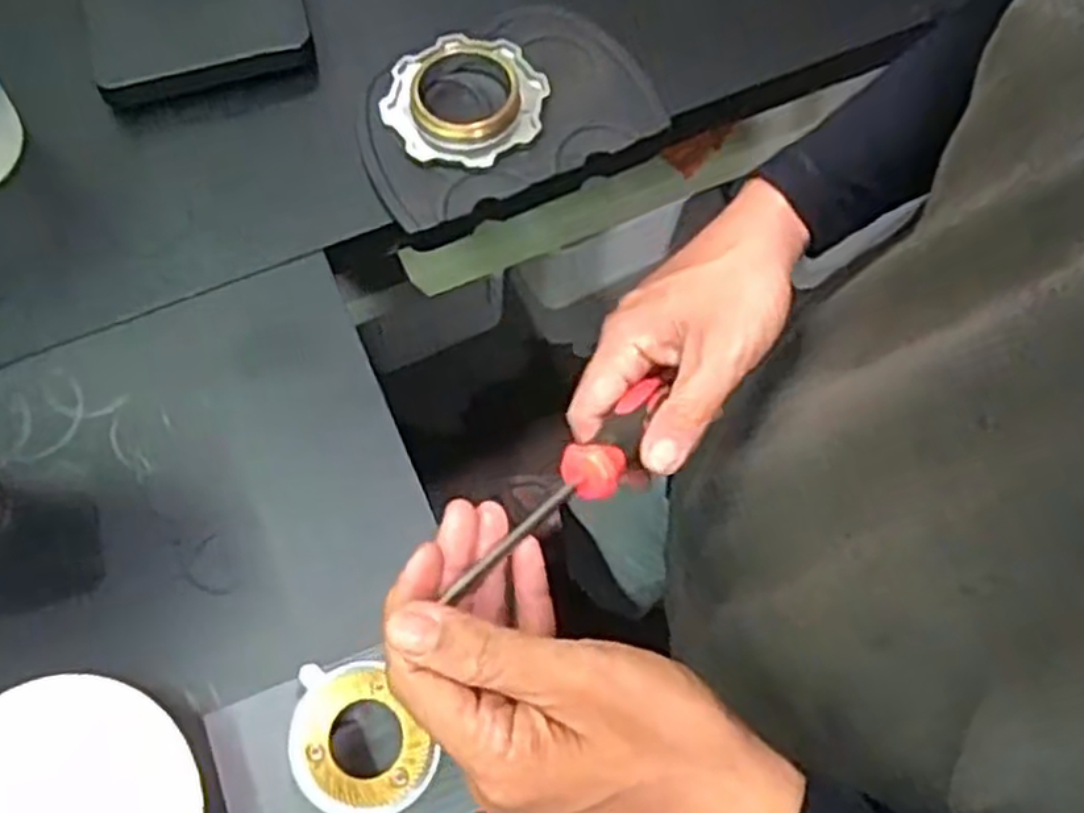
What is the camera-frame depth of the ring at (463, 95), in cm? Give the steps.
Opposite edges: (377, 102), (547, 102)
Real span parallel to the image plane ≈ 11.9 cm
Span in pixels = 547 - 377 = 170 px
Focal length ≈ 930 px
Distance from the camera = focal length · real span / span in pixels = 930 · 11.9 / 170 = 65.1 cm
